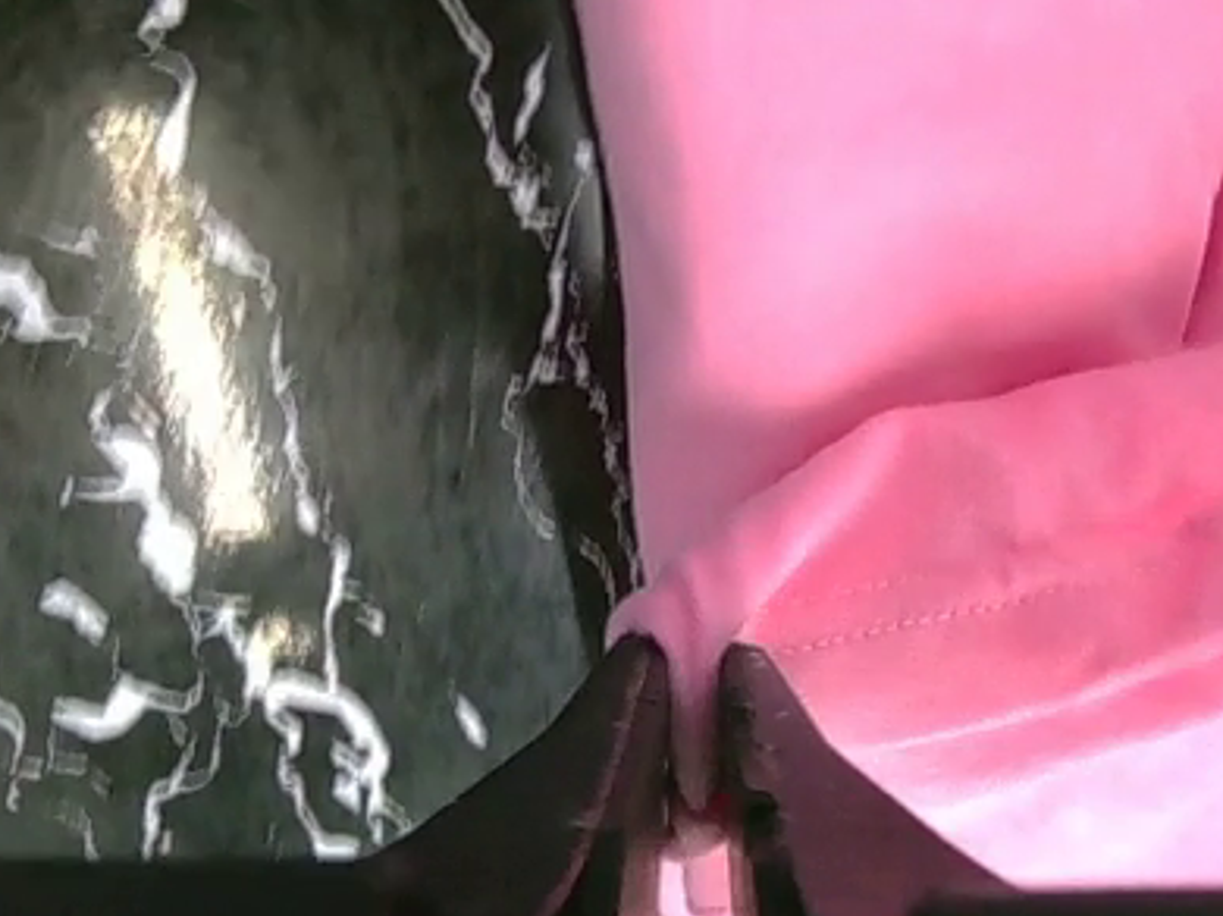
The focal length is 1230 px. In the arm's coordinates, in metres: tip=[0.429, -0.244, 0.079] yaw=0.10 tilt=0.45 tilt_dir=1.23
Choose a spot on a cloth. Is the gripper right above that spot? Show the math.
Cloth: pixel (1161, 155)
Where the gripper would land: (634, 488)
Offset right in the picture ~ 0.077 m
Offset up in the picture ~ 0.051 m
Picture right, in the arm's axes = (cos(yaw), sin(yaw)) = (cos(0.10), sin(0.10)) = (0.995, 0.100)
Picture up, in the arm's axes = (-sin(yaw), cos(yaw)) = (-0.100, 0.995)
Move = offset right * picture right + offset up * picture up = 0.077 * (0.995, 0.100) + 0.051 * (-0.100, 0.995) = (0.072, 0.058) m
Target = tip + move = (0.429, -0.244) + (0.072, 0.058) = (0.501, -0.186) m
Distance to move = sqrt(0.072**2 + 0.058**2) = 0.092 m
Lined up (within 0.02 m)? 0.092 >= 0.02, so no
